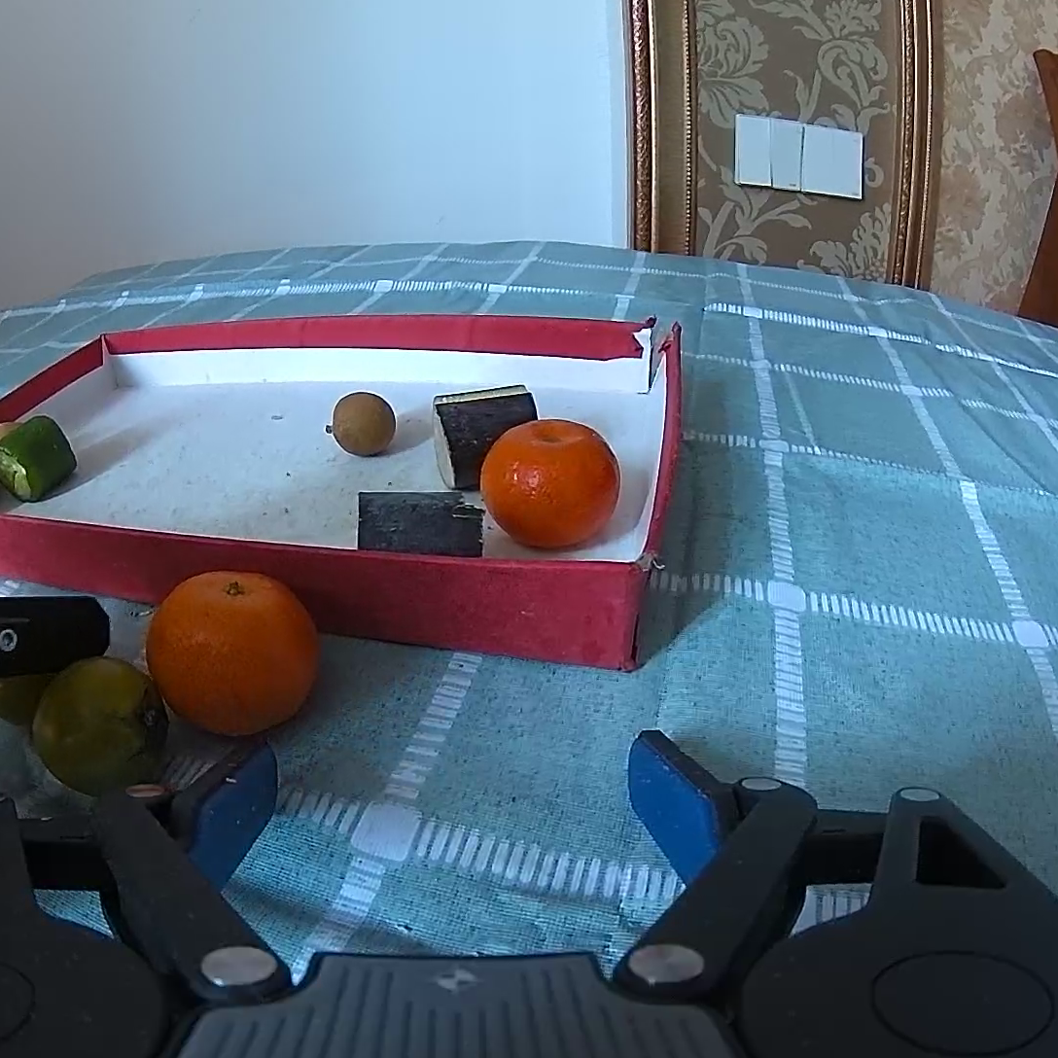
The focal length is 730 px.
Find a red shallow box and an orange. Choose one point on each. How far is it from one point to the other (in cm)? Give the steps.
Red shallow box: at (209, 463), depth ≈ 29.6 cm
Orange: at (230, 643), depth ≈ 16.0 cm
Gap in the image plane ≈ 8.3 cm
Depth gap = 29.6 - 16.0 = 13.6 cm
Distance = sqrt(gap in the image plane^2 + depth gap^2) = sqrt(8.3^2 + 13.6^2) = 15.9 cm
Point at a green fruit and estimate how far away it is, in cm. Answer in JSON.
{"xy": [101, 722], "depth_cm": 15.1}
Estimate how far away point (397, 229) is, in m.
0.851
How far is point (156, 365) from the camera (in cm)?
37.6
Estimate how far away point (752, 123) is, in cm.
67.2
